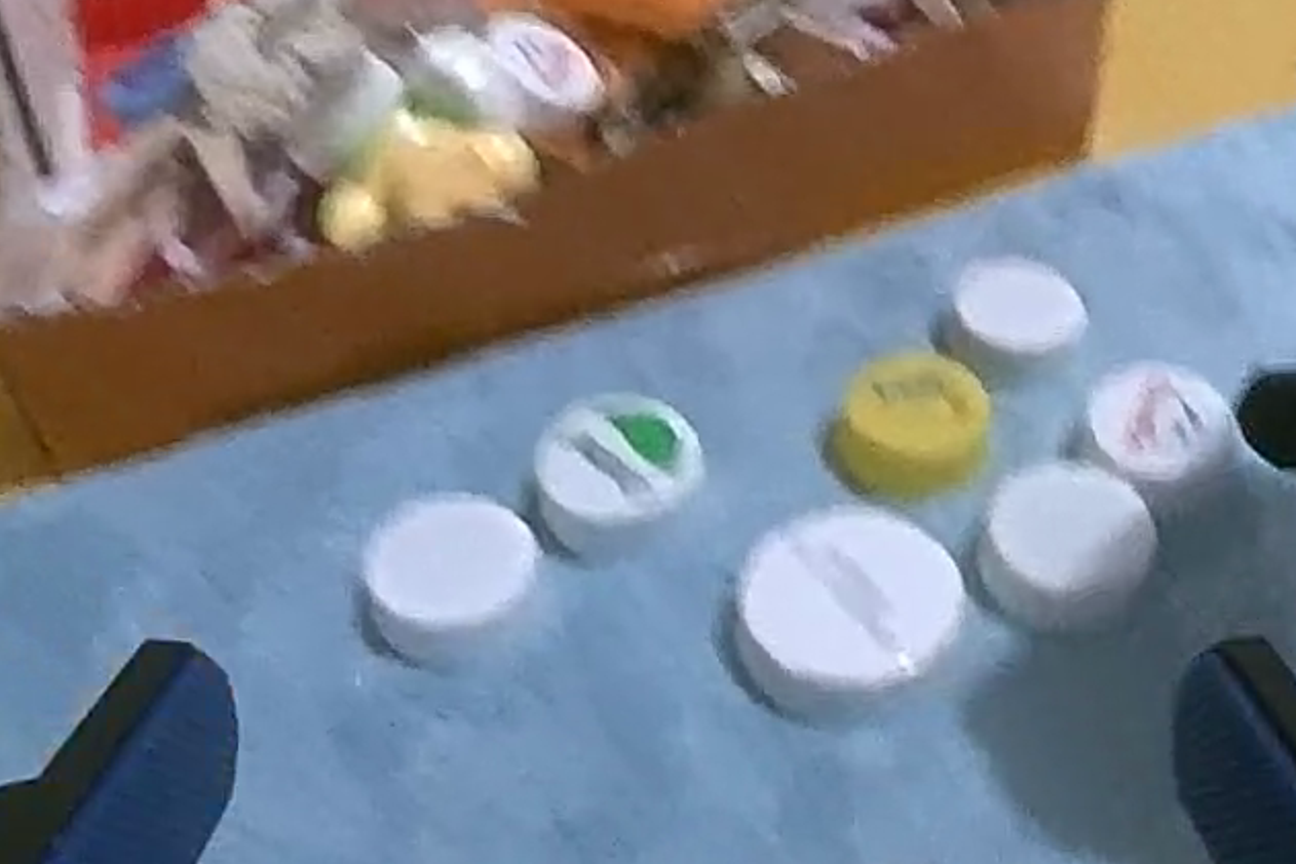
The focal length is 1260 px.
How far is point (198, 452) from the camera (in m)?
0.251
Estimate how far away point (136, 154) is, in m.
0.276
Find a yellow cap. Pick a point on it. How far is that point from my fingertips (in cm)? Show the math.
Where the fingertips would meet: at (698, 631), depth ≈ 13.1 cm
Yellow cap: at (912, 419), depth ≈ 23.6 cm
Forward = object depth − fingertip depth = 23.6 − 13.1 = 10.5 cm
Right of the fingertips ≈ 4.0 cm
Down from the fingertips ≈ -1.3 cm
Straight-line distance = √(forward² + right² + down²) = √(10.5² + 4.0² + (-1.3)²) = 11.3 cm
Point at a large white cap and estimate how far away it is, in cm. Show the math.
Location: (851, 608)
Opposite edges: (738, 655), (952, 556)
Size in pixels = √((952 − 738)² + (655 − 556)²) = 236 px
True size ≈ 4.0 cm
Depth = focal length × true size ÷ size in pixels = 1260 × 4.0 ÷ 236 = 21.4 cm
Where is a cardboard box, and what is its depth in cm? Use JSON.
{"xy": [535, 255], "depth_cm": 26.2}
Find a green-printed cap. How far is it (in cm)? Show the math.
Location: (621, 470)
Opposite edges: (537, 507), (687, 422)
Size in pixels = √((687 − 537)² + (507 − 422)²) = 172 px
True size ≈ 3.2 cm
Depth = focal length × true size ÷ size in pixels = 1260 × 3.2 ÷ 172 = 23.4 cm
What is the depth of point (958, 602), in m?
0.202
